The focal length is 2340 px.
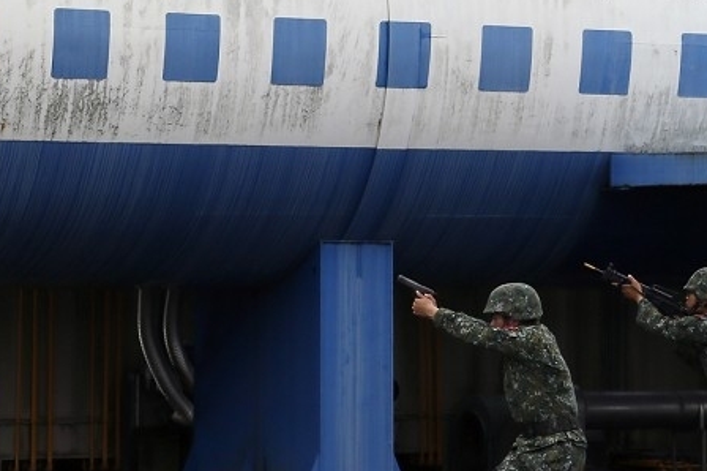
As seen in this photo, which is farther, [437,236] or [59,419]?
[59,419]

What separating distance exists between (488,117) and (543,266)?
1762 millimetres

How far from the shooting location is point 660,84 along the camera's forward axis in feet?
56.7

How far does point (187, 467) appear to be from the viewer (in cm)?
1919

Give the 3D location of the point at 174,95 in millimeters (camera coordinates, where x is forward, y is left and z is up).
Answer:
(16081, 1228, 958)

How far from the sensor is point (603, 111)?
17201mm

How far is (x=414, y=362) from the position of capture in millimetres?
21491

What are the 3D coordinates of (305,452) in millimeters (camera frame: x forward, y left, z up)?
(17291, 353, -1595)

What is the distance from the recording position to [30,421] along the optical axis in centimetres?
2068

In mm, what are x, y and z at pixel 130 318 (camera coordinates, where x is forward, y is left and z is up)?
(20986, 1991, -738)

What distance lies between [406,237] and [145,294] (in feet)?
12.4

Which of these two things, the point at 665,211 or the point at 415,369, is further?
the point at 415,369

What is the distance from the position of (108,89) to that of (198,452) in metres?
4.21

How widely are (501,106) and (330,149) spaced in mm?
1313

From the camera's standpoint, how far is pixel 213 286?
17822 mm

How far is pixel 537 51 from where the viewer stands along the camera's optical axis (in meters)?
16.9

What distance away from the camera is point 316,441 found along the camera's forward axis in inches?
674

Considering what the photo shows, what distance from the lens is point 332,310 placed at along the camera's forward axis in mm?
17129

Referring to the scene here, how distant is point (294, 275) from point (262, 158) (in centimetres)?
134

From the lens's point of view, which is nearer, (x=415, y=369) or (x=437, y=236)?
(x=437, y=236)

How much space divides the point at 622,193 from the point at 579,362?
173 inches
